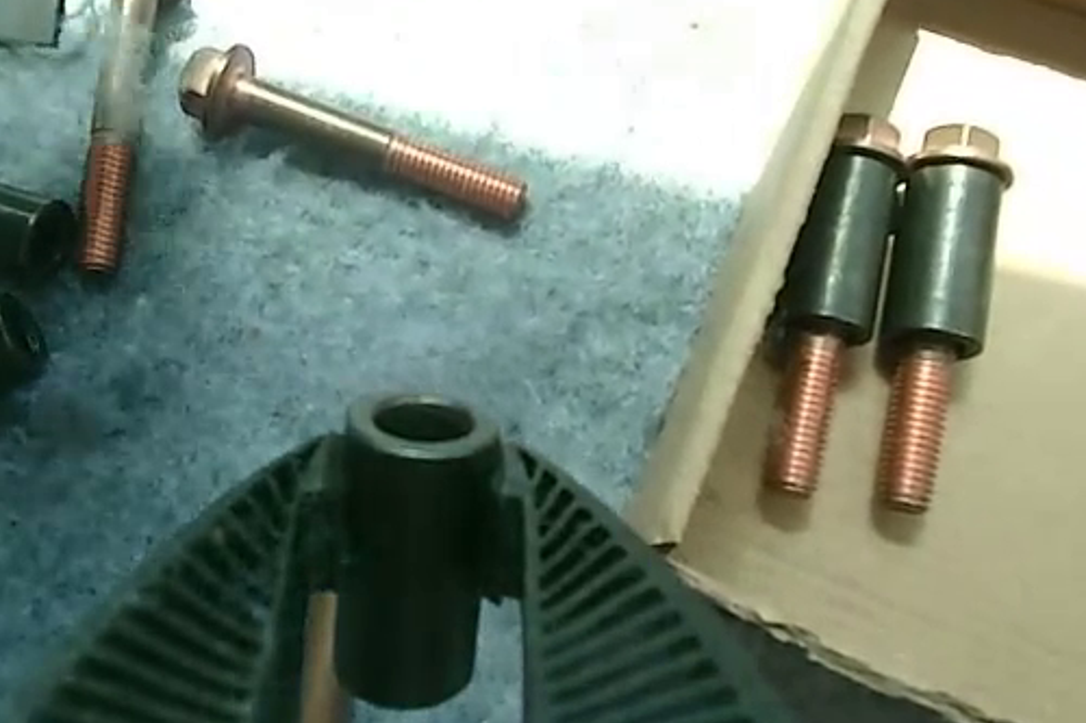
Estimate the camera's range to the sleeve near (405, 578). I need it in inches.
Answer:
~4 inches.
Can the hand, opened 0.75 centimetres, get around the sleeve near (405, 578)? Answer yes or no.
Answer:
No.
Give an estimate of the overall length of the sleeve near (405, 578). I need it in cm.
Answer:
~4 centimetres.
